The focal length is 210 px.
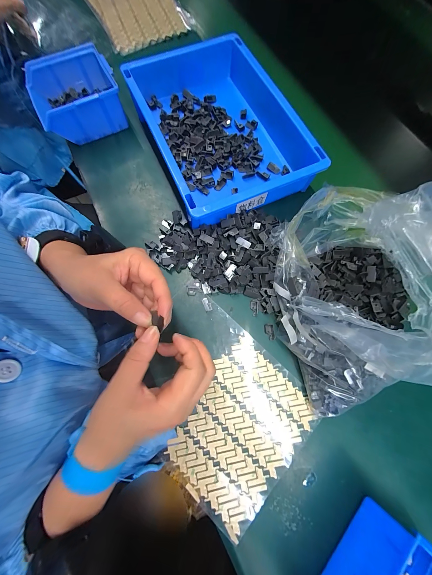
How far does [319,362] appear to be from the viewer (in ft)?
0.800

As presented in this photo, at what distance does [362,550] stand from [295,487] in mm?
70

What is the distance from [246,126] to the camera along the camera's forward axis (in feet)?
1.226

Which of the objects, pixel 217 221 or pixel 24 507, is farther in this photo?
pixel 217 221

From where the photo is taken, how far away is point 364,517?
22.7 centimetres

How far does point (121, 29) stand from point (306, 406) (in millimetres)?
765

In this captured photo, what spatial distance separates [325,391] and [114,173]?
45.3 centimetres

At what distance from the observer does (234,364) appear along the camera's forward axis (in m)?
0.285

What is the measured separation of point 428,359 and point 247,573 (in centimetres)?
29.1

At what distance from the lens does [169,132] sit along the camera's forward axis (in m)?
0.356

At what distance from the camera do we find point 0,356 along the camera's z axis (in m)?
0.184

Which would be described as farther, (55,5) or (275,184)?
(55,5)

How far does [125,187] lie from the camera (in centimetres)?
35.6

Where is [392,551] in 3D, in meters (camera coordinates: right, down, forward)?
(0.157, 0.236, 0.188)

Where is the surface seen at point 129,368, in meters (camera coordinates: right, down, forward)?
(-0.067, 0.063, 0.164)

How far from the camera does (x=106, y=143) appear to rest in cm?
37.2

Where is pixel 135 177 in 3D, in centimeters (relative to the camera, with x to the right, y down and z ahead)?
(-13.8, -19.0, 36.3)

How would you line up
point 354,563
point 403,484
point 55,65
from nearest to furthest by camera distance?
point 354,563 < point 403,484 < point 55,65

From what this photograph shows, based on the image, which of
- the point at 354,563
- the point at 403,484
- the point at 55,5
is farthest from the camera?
the point at 55,5

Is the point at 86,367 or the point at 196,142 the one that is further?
the point at 196,142

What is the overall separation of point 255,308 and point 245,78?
0.398 meters

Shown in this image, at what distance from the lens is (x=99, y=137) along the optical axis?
368 mm

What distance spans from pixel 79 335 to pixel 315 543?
1.158 feet
